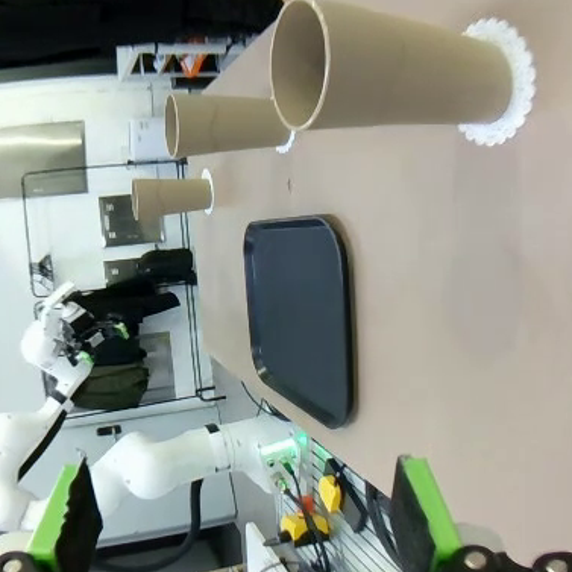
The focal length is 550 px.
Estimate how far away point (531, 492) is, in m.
0.366
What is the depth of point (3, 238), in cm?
423.0
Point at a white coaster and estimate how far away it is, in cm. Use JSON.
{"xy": [495, 31], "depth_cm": 33.2}
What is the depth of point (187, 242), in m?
4.612
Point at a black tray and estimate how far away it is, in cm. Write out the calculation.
Pixel: (296, 266)
Endpoints: (293, 219), (306, 412)
Size in pixels = sqrt((306 - 293)^2 + (412 - 219)^2) = 193 px
Physical size ≈ 26.3 cm
Depth = focal length * physical size / size in pixels = 550 * 26.3 / 193 = 74.9 cm
